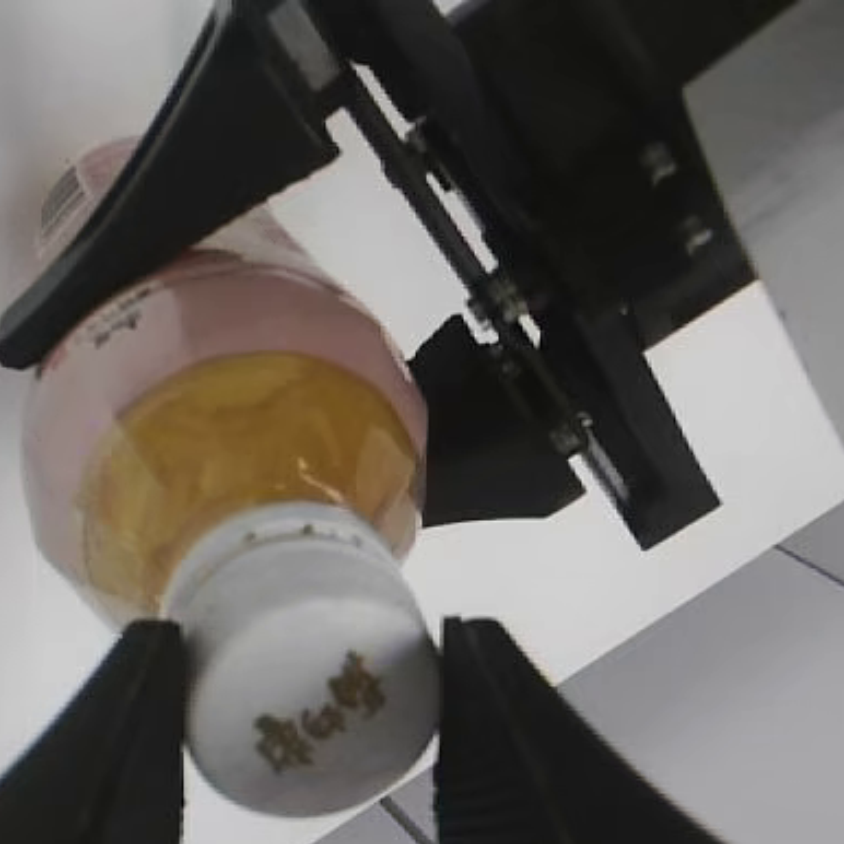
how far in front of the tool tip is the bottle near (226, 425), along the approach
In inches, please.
1.2 in

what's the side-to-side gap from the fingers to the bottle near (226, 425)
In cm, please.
1.1 cm to the left

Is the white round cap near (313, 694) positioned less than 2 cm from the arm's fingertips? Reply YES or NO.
YES

